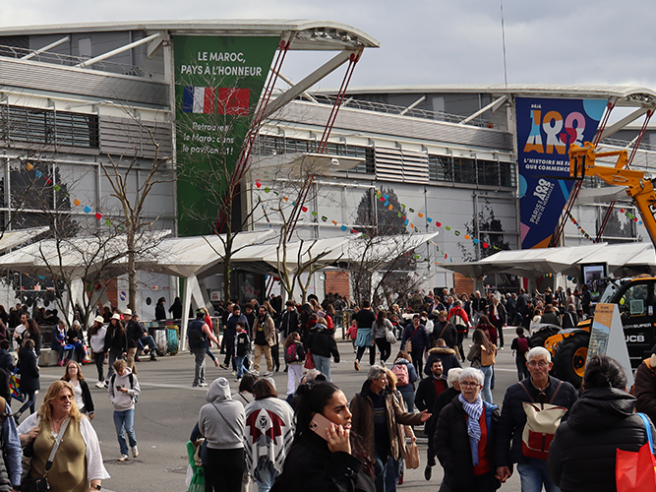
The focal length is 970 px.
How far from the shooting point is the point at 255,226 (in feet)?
154

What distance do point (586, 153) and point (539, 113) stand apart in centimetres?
3465

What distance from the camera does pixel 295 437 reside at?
15.0 feet

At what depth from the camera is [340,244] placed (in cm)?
3611

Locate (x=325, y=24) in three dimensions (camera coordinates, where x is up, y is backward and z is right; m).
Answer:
(9.17, -40.26, -0.14)

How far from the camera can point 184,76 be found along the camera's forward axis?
41.7m

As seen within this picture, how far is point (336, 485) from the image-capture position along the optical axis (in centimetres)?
417

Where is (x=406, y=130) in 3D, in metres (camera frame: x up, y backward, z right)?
(6.44, -54.73, 4.34)

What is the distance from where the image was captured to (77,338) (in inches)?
1021

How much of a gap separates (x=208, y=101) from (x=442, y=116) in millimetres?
25238

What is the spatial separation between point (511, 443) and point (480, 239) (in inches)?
2033

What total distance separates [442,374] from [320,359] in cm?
756

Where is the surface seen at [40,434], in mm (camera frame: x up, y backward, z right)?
(-1309, -6566, -1988)

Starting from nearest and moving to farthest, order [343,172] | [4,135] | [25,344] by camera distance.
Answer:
[25,344]
[4,135]
[343,172]

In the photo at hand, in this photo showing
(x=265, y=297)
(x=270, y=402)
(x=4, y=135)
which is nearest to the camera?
(x=270, y=402)

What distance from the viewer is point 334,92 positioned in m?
58.3

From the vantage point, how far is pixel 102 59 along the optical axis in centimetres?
4214

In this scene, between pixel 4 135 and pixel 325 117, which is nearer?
pixel 4 135

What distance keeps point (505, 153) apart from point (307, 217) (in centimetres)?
1724

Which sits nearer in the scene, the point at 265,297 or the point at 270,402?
the point at 270,402

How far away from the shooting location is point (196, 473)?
8.03 metres

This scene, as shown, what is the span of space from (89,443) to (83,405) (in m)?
5.62
